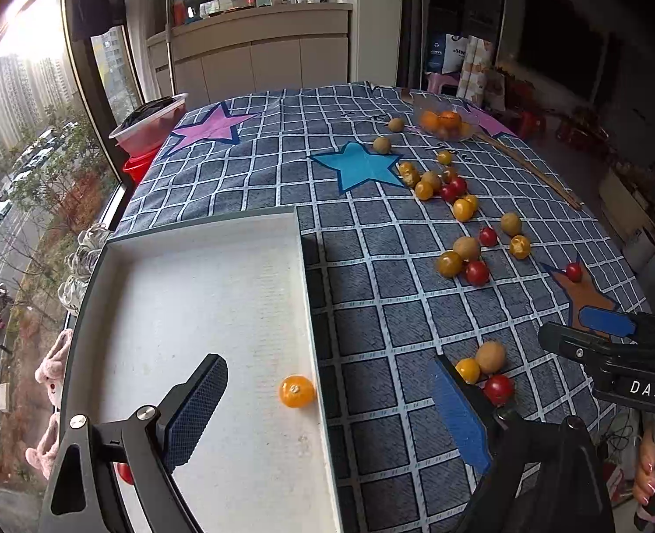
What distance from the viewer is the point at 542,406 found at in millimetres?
146

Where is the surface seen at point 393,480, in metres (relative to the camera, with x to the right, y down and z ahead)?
(0.043, 0.135, 0.129)

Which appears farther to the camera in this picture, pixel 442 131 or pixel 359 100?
pixel 359 100

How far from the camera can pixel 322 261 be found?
238 millimetres

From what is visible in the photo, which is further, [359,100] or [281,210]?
[359,100]

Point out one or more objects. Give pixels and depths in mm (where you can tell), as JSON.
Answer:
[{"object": "red tomato", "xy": [125, 473]}, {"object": "white tray", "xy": [218, 254], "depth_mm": 240}, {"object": "orange tomato", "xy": [297, 391], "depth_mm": 151}]

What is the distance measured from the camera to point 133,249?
0.751 ft

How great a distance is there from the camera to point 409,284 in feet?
0.737

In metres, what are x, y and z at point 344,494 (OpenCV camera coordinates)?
(0.011, 0.142, 0.124)

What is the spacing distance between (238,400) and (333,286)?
117mm

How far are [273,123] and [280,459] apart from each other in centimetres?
49.1

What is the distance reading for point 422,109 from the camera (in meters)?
0.380

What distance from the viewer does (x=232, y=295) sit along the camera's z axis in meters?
0.213

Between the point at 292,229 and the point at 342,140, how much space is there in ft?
0.732

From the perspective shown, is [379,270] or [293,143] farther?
[293,143]

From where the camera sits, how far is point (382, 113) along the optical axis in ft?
1.528

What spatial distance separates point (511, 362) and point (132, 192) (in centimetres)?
151.8

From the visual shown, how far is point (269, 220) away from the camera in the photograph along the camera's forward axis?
0.236 metres
